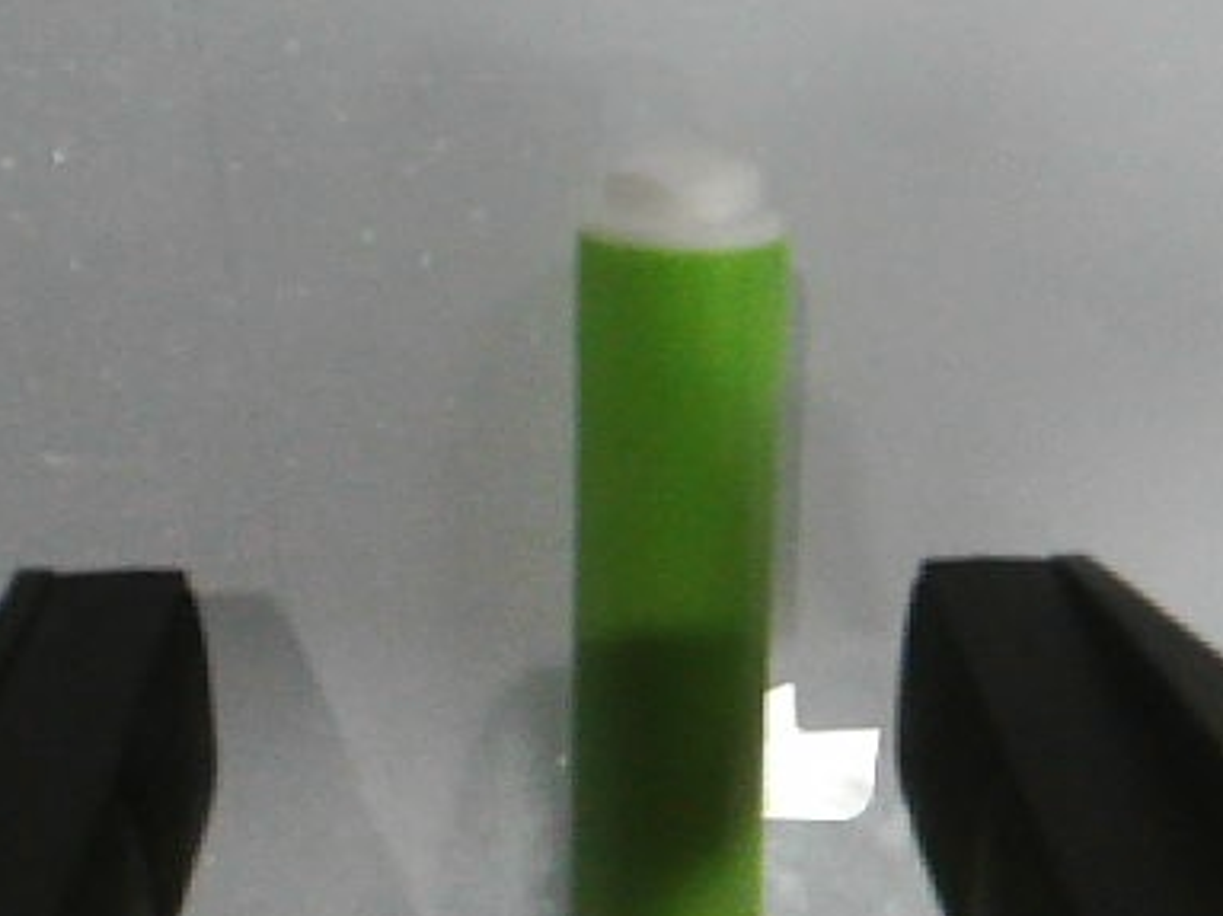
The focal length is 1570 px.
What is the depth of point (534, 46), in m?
0.121
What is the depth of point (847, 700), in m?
0.131
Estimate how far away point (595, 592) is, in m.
0.122
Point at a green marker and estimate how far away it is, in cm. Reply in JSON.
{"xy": [681, 244], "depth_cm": 11.4}
